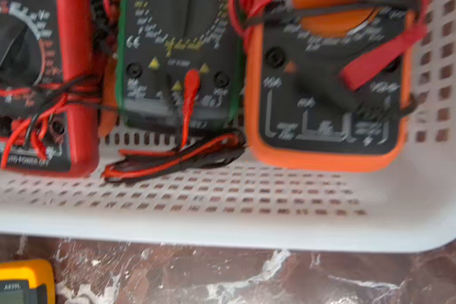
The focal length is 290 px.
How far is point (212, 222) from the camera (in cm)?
15.7
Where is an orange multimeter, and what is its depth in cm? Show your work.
Position in the image: (332, 2)
Endpoints: (243, 35), (424, 35)
Apparent size = 424 - 243 = 181 px
True size ~ 8.3 cm
Distance from the camera = focal length * true size / apparent size = 290 * 8.3 / 181 = 13.3 cm
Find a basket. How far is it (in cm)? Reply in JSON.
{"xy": [406, 207], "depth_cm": 15.1}
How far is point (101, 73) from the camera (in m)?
0.205
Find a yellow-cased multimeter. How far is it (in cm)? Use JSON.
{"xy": [7, 293], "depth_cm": 25.6}
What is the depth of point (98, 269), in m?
0.281
